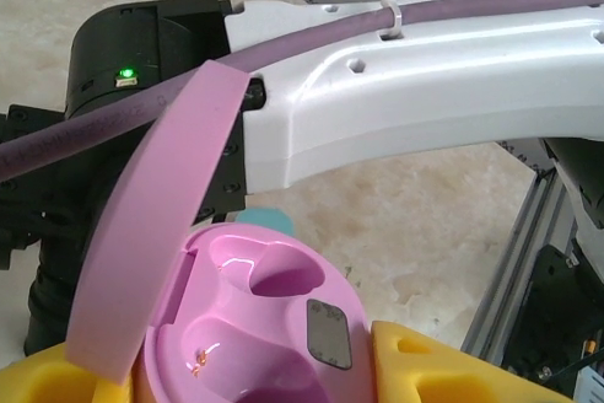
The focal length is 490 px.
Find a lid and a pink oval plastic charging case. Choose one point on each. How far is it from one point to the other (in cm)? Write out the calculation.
Lid: at (147, 218), depth ≈ 6.0 cm
Pink oval plastic charging case: at (254, 369), depth ≈ 8.0 cm
Offset in the image plane ≈ 3.0 cm
Depth offset = 8.0 - 6.0 = 2.0 cm
Distance = sqrt(offset in the image plane^2 + depth offset^2) = sqrt(3.0^2 + 2.0^2) = 3.6 cm
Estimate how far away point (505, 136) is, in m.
0.20
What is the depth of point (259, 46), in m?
0.17
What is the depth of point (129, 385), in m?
0.07
